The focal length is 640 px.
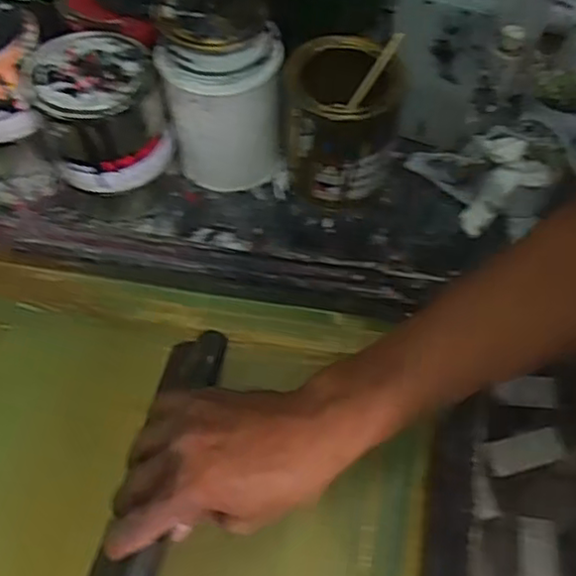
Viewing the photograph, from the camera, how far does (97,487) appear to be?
1.731 ft

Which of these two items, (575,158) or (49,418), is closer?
(49,418)

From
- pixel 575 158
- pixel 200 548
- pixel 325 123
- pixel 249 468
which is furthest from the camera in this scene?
pixel 575 158

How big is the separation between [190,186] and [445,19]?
310 mm

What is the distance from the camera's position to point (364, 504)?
0.476 m

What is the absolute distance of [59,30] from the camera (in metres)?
0.600

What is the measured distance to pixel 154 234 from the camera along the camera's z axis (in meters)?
0.647

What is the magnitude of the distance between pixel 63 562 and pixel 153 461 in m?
0.149

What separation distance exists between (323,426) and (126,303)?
263 mm

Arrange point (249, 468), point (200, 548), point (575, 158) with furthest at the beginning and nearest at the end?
point (575, 158)
point (200, 548)
point (249, 468)

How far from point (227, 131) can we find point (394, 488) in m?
0.350

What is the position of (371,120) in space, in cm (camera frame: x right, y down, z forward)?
(7.3, -14.8, 54.6)

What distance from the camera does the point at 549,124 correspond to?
673 mm

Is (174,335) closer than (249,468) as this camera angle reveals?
No

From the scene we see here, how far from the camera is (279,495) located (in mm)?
386

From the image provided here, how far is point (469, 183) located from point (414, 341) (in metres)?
0.314

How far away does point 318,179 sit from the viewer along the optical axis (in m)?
0.621

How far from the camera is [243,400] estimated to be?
1.358ft

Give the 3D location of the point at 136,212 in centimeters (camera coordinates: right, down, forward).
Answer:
(-15.0, -7.8, 65.6)

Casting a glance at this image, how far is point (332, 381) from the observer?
40.3cm

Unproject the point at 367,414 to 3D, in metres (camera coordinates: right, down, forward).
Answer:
(0.048, 0.072, 0.392)

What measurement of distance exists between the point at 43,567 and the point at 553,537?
37.2cm

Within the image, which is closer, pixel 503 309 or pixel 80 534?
pixel 503 309
